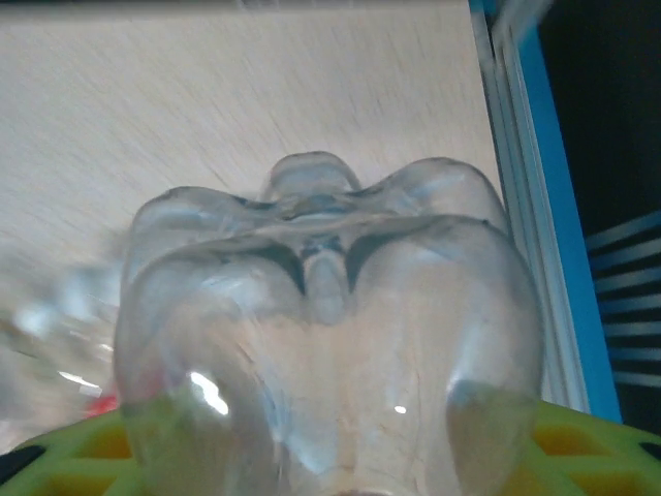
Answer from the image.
Query: If you measured from the camera, would pixel x=599, y=435 or pixel x=639, y=133 be closer?
Result: pixel x=599, y=435
Query: Q: distance between pixel x=131, y=251 and pixel x=599, y=435? Round it.
Result: 34 cm
Query: How far into the scene is pixel x=48, y=194, counting from the camera? Round it.
Result: 34 cm
Query: I want to know how far pixel x=131, y=251 is from the camera. Round it.
Result: 33 cm
Query: Between pixel x=81, y=450 and pixel x=425, y=144, which is further from where the shot was taken?
Result: pixel x=425, y=144
Query: How much distance separates the camera from pixel x=120, y=279? Round it.
Result: 33 cm
